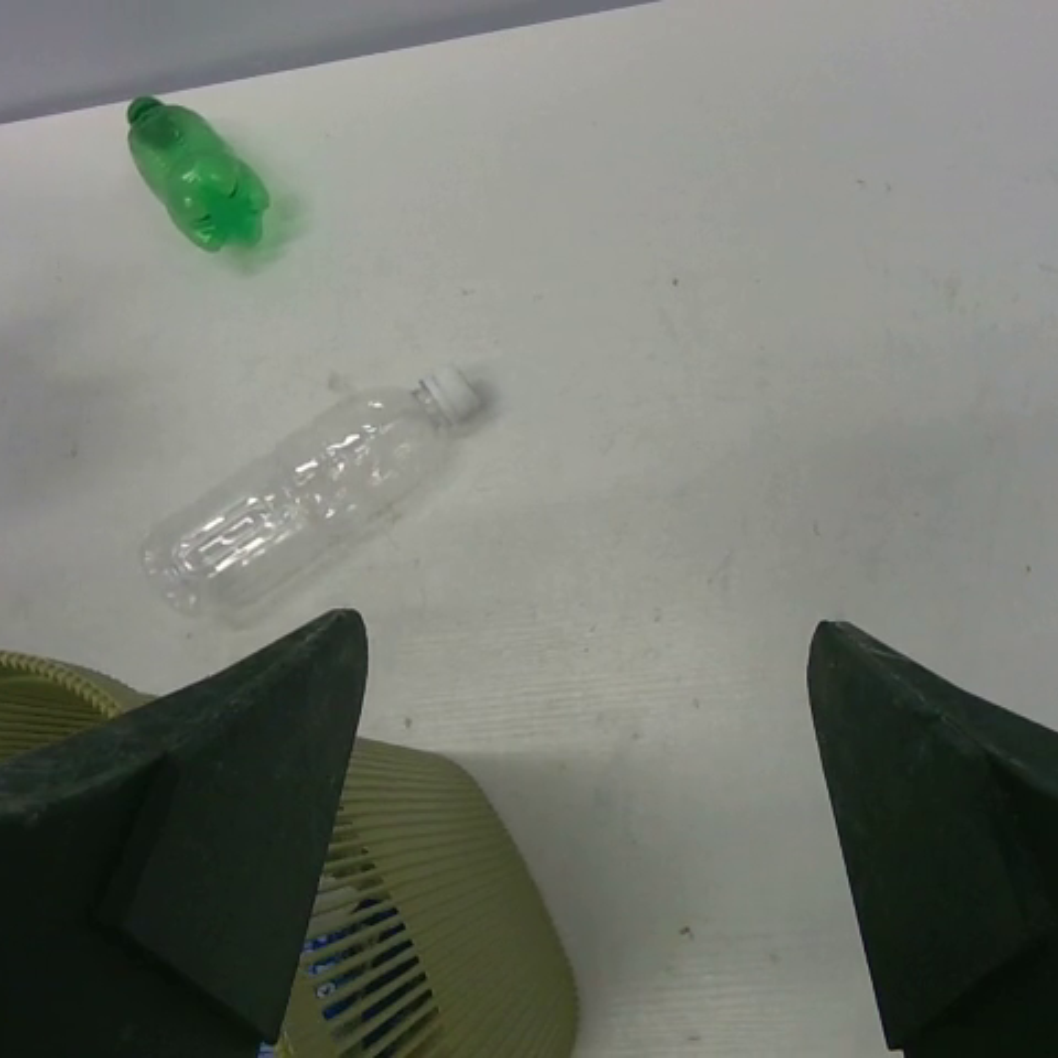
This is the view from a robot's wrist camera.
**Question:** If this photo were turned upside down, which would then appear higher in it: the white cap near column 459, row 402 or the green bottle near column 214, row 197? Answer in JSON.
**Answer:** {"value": "the white cap"}

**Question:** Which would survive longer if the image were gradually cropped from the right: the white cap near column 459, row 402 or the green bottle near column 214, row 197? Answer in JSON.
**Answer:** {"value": "the green bottle"}

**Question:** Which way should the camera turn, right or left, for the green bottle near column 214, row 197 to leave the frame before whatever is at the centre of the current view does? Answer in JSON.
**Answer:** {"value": "right"}

